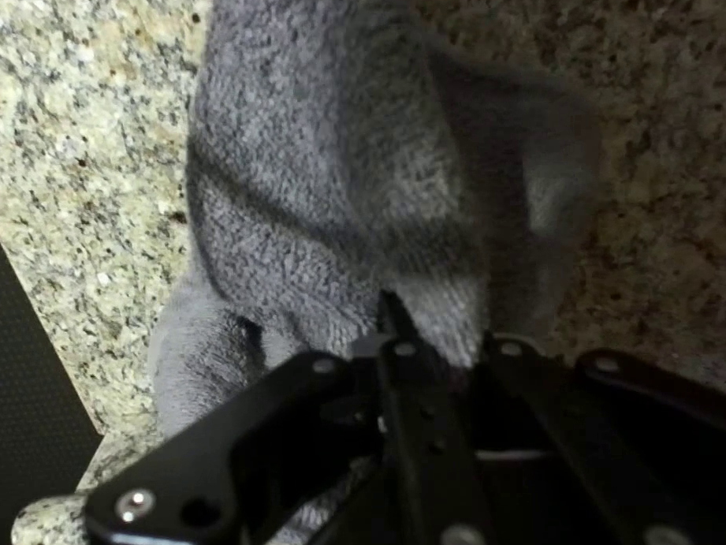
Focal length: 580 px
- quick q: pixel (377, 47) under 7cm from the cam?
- Nope.
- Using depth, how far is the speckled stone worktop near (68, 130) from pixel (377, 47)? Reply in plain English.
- ~26.5cm
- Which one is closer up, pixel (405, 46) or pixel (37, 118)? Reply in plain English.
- Looks like pixel (405, 46).
